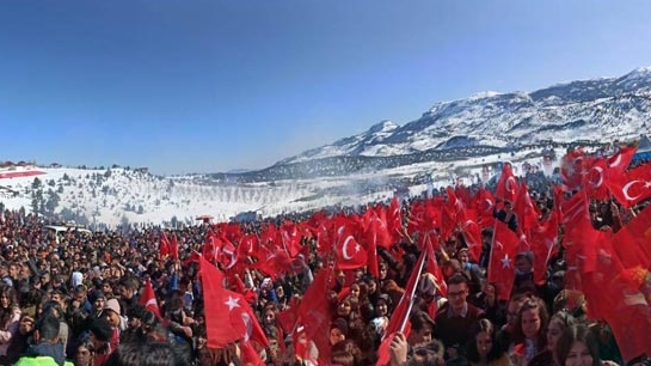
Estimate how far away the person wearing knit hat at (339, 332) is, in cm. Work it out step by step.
Endpoints: (337, 318), (336, 345)
True size: about 22.6 cm
Apparent size = sqrt((337 - 336)^2 + (345 - 318)^2) = 27 px
Focal length: about 600 px
Depth = focal length * true size / apparent size = 600 * 22.6 / 27 = 502.2 cm
